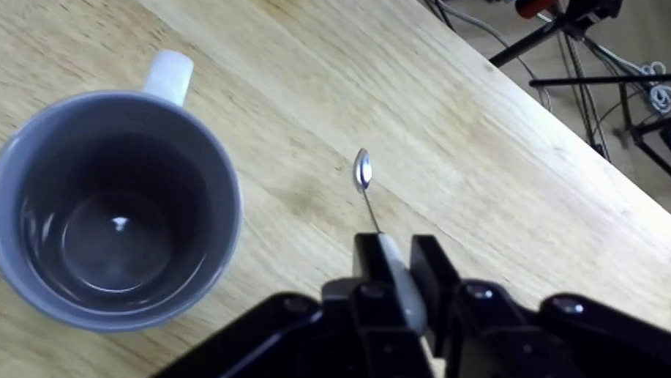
1. Distance of point column 279, row 131 relative to the mug at pixel column 116, row 214 (cm)?
~11 cm
2. How far does point column 250, row 213 sit from point column 192, row 236 (cm)?
~8 cm
3. Which sits further from the lens, the mug at pixel column 116, row 214 or point column 453, row 220?
point column 453, row 220
4. Is point column 123, row 328 more distant from the camera than 10 cm?
yep
5. distance camera point column 192, row 236
(Unit: cm)
~26 cm
6. If I'm looking through this camera, how far away is point column 498, row 368 (cm)?
~10 cm
